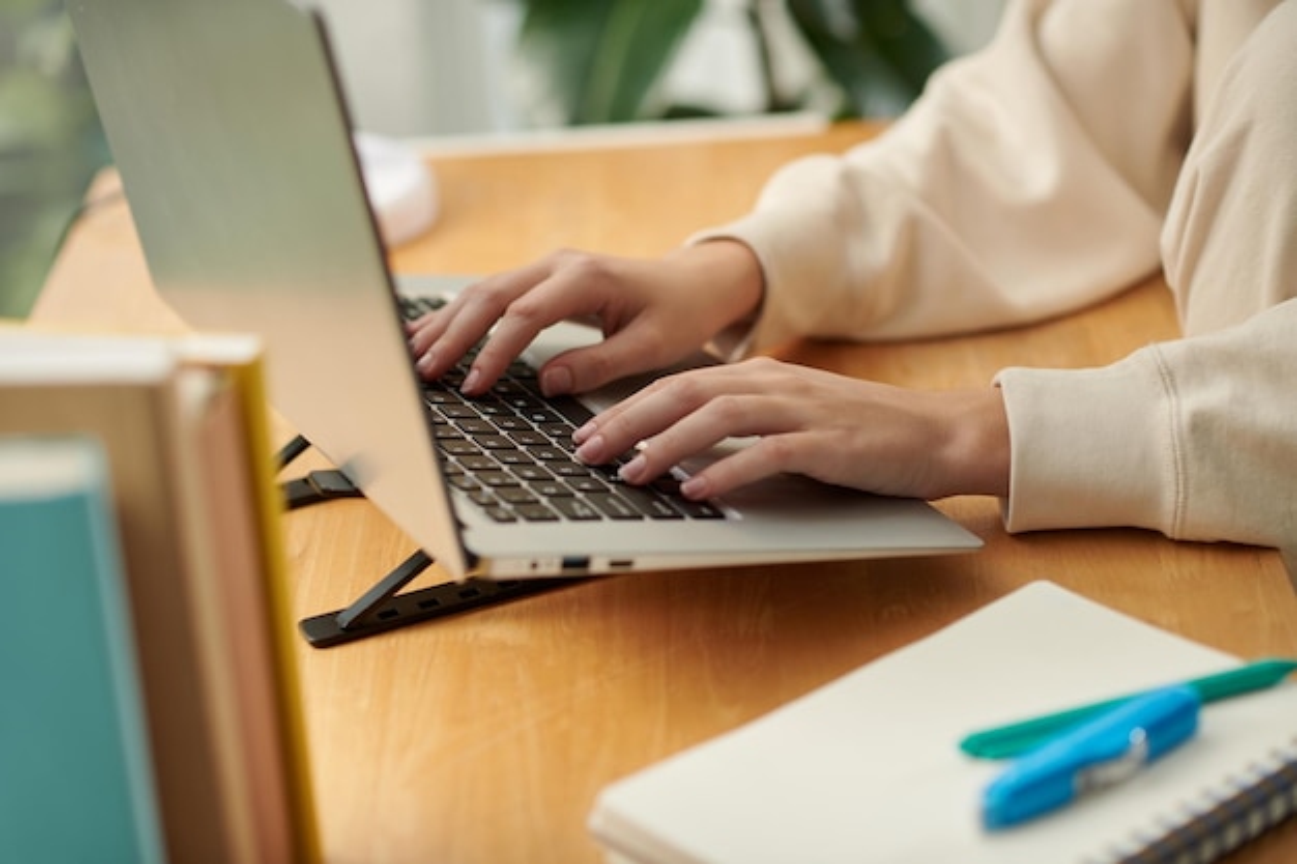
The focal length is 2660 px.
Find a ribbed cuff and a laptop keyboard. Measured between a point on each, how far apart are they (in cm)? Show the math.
Ribbed cuff: pixel (1092, 446), depth ~ 119.9 cm
Laptop keyboard: pixel (533, 452), depth ~ 118.9 cm
Difference in the image plane ~ 25.2 cm
Depth difference = 119.9 - 118.9 = 1.0 cm
Straight-line distance = sqrt(difference in the image plane**2 + depth difference**2) = sqrt(25.2**2 + 1.0**2) = 25.2 cm
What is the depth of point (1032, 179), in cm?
150.7
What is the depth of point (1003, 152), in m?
1.53
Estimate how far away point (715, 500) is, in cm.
115.8
